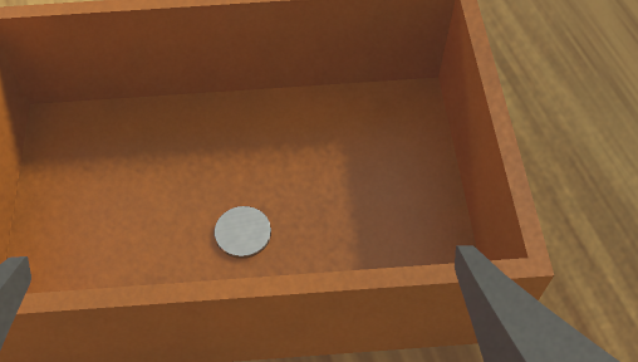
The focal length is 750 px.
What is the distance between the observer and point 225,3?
0.259m

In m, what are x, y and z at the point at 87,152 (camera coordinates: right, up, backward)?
(-0.088, 0.011, -0.282)

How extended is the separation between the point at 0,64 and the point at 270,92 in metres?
0.101

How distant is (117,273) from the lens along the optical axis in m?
0.255

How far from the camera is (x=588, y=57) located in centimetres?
31.3

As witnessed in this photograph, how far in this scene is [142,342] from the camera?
0.221m

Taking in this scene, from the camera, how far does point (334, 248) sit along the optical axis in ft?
0.856

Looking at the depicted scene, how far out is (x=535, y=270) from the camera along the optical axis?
0.674 feet

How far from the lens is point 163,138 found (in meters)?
0.285

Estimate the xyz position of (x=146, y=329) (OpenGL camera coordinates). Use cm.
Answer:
(-5.0, -4.3, -21.3)

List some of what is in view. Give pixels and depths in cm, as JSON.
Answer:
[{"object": "tray", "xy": [211, 131], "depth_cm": 28.7}, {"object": "coin", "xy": [243, 231], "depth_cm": 26.2}]

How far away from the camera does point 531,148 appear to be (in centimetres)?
28.8
